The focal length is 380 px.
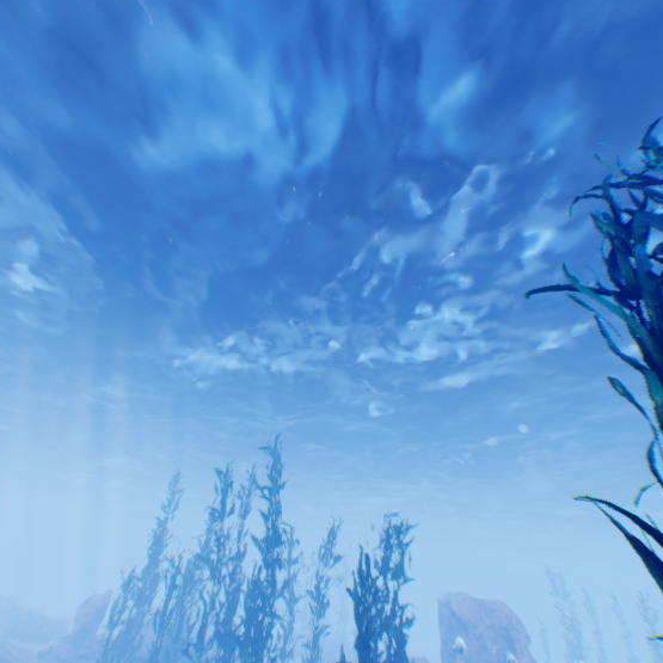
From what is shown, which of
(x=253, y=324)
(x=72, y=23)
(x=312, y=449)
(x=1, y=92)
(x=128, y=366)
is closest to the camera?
(x=72, y=23)

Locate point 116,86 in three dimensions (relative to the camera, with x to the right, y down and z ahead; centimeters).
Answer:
(-497, -562, 867)

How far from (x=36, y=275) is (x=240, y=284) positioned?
808 centimetres

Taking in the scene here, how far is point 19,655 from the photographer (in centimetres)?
1510

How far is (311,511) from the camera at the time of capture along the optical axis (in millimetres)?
47391

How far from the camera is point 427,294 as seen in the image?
13.6 meters

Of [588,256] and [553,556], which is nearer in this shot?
[588,256]

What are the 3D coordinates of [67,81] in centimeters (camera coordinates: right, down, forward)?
(-611, -575, 865)

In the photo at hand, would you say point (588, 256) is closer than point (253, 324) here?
Yes

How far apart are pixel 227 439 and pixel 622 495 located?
101 feet

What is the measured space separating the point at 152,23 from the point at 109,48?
3.95ft

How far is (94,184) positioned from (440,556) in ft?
259

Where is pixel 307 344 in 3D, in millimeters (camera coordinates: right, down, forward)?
(-1089, 606, 16773)

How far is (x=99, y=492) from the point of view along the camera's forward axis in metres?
50.1

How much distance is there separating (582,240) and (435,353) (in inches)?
271

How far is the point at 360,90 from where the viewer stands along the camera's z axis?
8.46 m

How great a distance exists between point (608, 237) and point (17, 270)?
18.0m

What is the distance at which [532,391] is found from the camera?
18.6 m

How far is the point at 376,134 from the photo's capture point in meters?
9.22

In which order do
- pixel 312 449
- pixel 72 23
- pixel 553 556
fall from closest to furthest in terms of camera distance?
1. pixel 72 23
2. pixel 312 449
3. pixel 553 556

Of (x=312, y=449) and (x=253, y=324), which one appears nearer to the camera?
(x=253, y=324)

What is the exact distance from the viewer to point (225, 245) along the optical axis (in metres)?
12.4

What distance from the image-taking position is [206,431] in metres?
27.0
